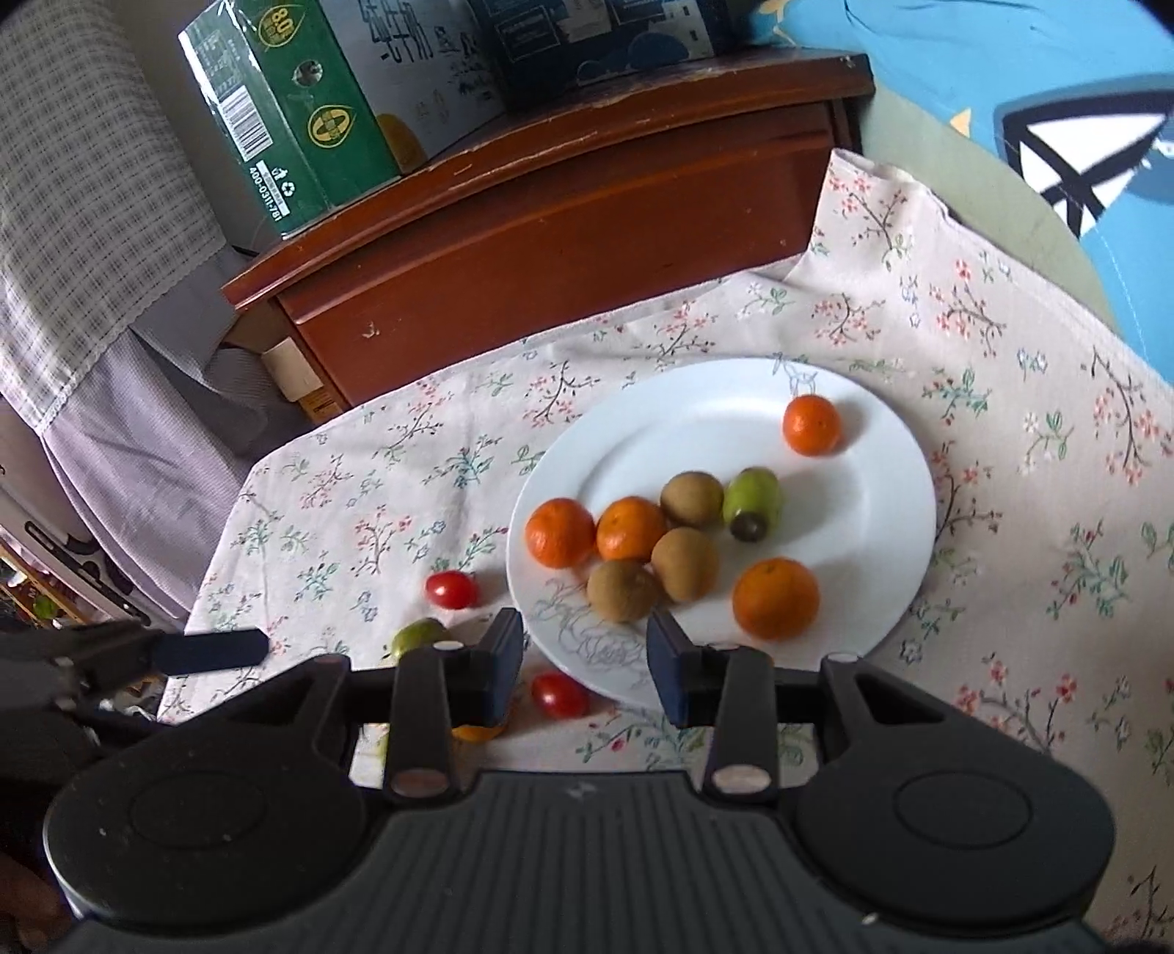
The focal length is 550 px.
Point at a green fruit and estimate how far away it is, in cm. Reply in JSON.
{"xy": [752, 508], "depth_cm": 22.1}
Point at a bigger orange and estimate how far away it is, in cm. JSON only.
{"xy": [776, 594], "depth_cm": 18.7}
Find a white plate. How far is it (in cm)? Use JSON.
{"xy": [858, 511], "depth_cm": 22.4}
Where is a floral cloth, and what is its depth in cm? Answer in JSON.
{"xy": [1037, 624], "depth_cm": 15.8}
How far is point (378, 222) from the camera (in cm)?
31.8
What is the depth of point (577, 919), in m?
0.038
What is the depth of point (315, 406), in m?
0.603
